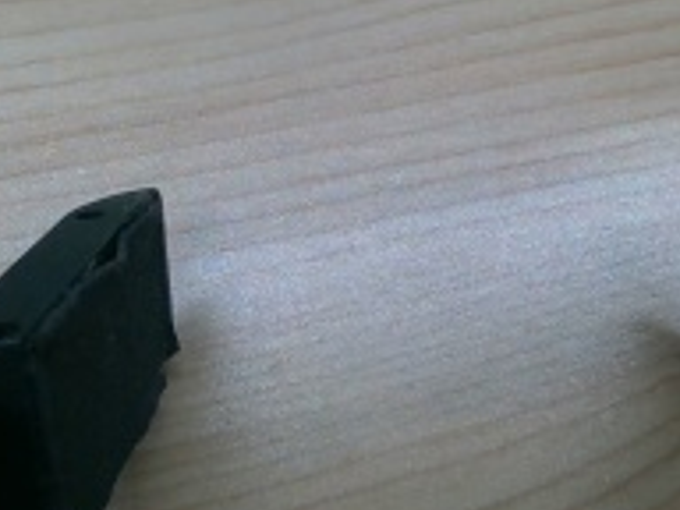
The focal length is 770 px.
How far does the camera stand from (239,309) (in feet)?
0.36

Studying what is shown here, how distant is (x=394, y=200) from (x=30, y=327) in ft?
0.21

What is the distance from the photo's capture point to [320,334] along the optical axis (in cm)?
10.7

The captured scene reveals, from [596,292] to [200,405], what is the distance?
5.7cm

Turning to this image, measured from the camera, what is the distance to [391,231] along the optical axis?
11.4 cm

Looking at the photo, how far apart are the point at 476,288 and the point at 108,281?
5.5 cm

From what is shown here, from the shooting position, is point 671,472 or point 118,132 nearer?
point 671,472

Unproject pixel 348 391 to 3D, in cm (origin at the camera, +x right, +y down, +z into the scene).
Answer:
(0.1, 1.8, 10.4)

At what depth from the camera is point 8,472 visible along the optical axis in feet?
0.21

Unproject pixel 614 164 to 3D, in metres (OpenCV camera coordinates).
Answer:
(0.043, -0.014, 0.118)

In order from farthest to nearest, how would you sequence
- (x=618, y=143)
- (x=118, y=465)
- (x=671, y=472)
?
(x=618, y=143)
(x=671, y=472)
(x=118, y=465)

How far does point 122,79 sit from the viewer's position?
0.415 ft

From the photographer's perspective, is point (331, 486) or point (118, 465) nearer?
point (118, 465)

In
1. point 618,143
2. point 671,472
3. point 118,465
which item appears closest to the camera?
point 118,465

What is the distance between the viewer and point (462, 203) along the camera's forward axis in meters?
0.12

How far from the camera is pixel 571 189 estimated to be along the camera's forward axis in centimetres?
11.6

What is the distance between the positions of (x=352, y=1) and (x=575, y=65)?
0.04 meters

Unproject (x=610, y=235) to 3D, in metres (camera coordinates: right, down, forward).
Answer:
(0.040, -0.003, 0.113)

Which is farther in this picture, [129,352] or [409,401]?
[409,401]

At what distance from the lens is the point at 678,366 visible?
0.10 m

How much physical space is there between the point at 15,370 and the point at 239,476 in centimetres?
4.4

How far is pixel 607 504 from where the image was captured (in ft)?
0.32

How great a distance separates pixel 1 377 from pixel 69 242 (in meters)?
0.02
